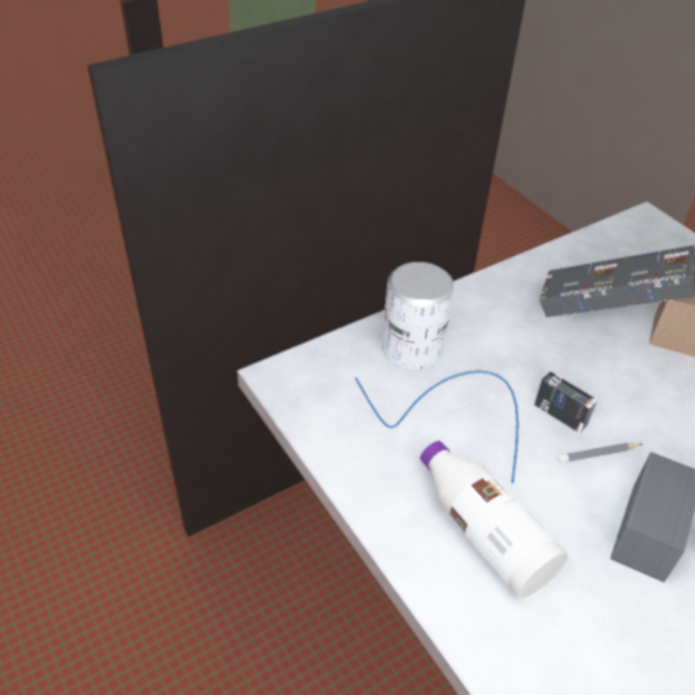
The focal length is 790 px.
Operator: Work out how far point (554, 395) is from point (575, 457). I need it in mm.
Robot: 72
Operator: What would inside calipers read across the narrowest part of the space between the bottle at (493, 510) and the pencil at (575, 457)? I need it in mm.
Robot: 94
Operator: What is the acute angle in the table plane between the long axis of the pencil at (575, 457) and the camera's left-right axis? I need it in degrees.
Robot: 14
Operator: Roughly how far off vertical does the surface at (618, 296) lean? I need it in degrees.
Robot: 0
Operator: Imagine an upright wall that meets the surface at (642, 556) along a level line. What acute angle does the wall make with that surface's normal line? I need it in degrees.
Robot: 90
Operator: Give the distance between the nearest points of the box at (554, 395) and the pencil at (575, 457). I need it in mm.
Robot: 25
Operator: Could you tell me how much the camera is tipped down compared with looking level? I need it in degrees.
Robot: 45
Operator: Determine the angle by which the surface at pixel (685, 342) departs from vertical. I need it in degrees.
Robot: 0
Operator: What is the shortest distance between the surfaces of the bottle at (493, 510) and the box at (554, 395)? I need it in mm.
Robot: 136
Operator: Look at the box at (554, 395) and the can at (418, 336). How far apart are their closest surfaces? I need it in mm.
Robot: 121
